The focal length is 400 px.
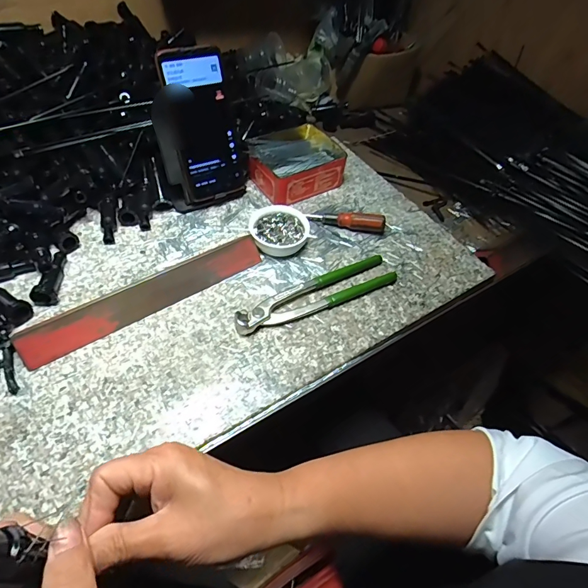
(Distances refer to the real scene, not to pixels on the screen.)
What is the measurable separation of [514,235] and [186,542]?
553mm

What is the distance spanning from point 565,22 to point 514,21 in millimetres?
178

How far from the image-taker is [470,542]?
0.972 ft

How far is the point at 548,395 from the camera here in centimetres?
113.9

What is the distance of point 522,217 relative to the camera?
1.905ft

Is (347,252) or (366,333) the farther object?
(347,252)

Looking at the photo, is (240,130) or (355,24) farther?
(355,24)

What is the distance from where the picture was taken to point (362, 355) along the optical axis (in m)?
0.424

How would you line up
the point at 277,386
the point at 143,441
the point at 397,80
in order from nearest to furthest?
the point at 143,441 < the point at 277,386 < the point at 397,80

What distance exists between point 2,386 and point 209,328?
19.1 cm

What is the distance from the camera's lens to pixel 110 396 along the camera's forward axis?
1.200 feet

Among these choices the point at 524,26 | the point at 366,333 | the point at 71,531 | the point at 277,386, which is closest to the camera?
the point at 71,531

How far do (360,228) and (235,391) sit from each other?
278mm

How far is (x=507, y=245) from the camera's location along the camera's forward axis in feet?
1.891

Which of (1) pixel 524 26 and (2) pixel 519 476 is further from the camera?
(1) pixel 524 26

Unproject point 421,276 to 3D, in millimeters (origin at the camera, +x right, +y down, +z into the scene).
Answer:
(159, -22, 496)

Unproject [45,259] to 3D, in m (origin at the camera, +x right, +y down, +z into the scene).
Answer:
(-0.269, -0.038, 0.431)

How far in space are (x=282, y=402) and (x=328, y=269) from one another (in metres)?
0.180

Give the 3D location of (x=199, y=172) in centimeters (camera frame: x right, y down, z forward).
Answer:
(-12.0, -15.5, 50.5)

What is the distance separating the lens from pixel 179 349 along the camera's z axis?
1.318 ft

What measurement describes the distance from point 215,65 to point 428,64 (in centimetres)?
53.2

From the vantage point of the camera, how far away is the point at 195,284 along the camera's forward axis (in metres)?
0.448

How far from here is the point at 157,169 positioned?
516 mm
